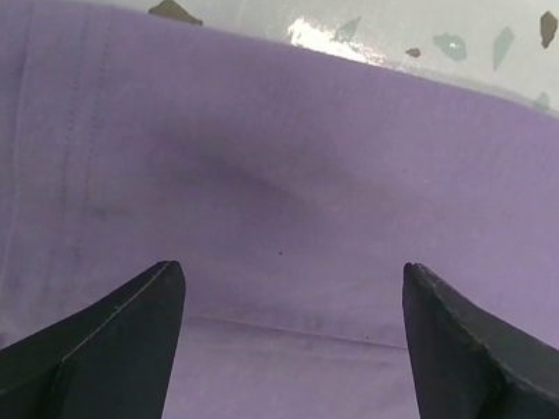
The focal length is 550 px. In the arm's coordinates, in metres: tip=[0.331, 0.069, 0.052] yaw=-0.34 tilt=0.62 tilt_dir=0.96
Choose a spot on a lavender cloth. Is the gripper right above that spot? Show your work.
Lavender cloth: pixel (289, 171)
Spot straight below the gripper: (271, 220)
Gap right in the image ≈ 0.007 m
Gap up in the image ≈ 0.017 m
Image right, in the arm's axes = (cos(yaw), sin(yaw)) = (cos(-0.34), sin(-0.34)) = (0.943, -0.333)
Image up, in the arm's axes = (-sin(yaw), cos(yaw)) = (0.333, 0.943)
Move = gap right × image right + gap up × image up = 0.007 × (0.943, -0.333) + 0.017 × (0.333, 0.943) = (0.012, 0.014) m
New position = tip + move = (0.331, 0.069) + (0.012, 0.014) = (0.343, 0.083) m
Distance to move = √(0.012² + 0.014²) = 0.018 m
Lined up (within 0.02 m)? 0.018 < 0.02, so yes
